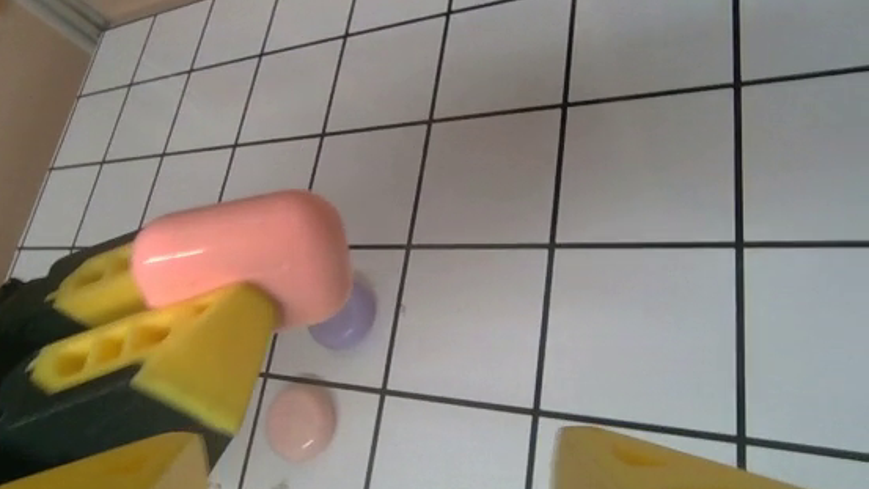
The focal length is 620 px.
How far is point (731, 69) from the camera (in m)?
0.364
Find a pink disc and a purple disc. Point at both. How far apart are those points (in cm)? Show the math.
Pink disc: at (300, 411), depth ≈ 41.1 cm
Purple disc: at (351, 324), depth ≈ 41.4 cm
Difference in the image plane ≈ 6.6 cm
Depth difference = 41.4 - 41.1 = 0.3 cm
Straight-line distance = √(difference in the image plane² + depth difference²) = √(6.6² + 0.3²) = 6.6 cm
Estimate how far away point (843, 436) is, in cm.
27.6
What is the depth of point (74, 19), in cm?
81.4
